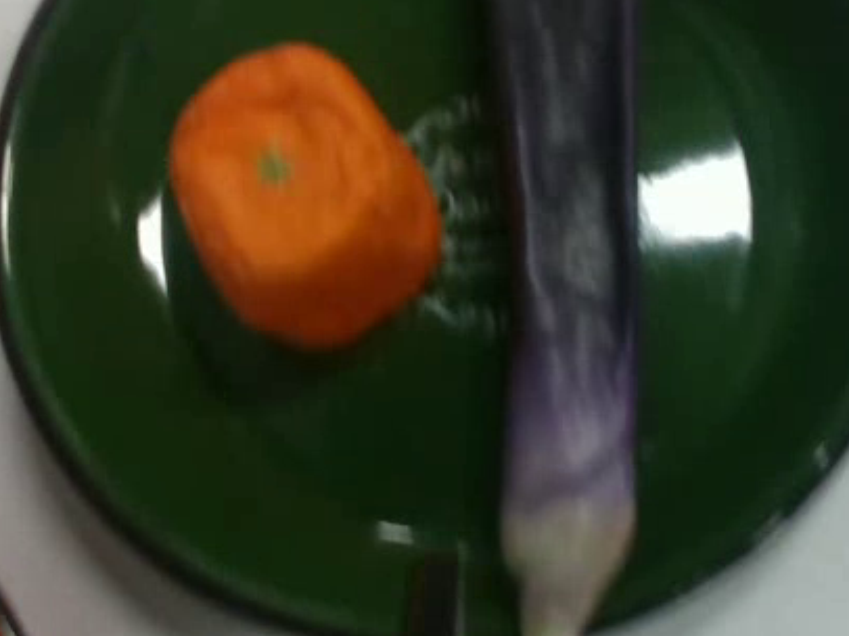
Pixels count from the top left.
the orange fruit, width
Use inches. A rough figure will do.
Answer: 2
In this picture, how far from the camera is the green plate (inches)? A rough figure will do.
Answer: 13
Can you estimate how far the green plate at (776, 72) is from the eggplant at (565, 239) (inches)? A rough figure will do.
Answer: 3
